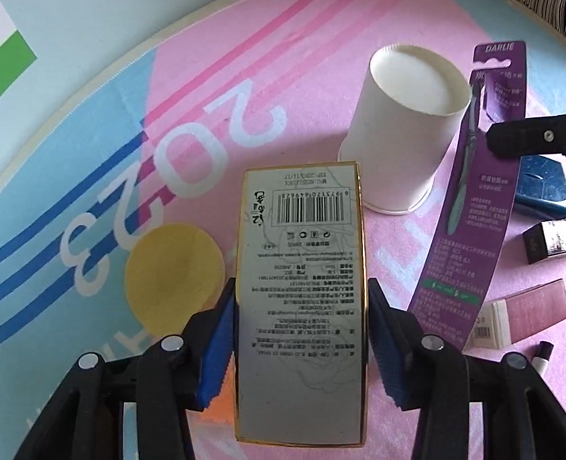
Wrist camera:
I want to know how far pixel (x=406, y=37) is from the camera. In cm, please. About 24.2 centimeters
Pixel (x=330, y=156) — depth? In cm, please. About 20.1 centimeters
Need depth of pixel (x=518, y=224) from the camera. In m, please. About 0.169 meters
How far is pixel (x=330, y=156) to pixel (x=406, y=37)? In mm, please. About 182 millimeters
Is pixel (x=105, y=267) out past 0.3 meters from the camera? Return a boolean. False
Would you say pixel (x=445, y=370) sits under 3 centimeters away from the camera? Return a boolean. False
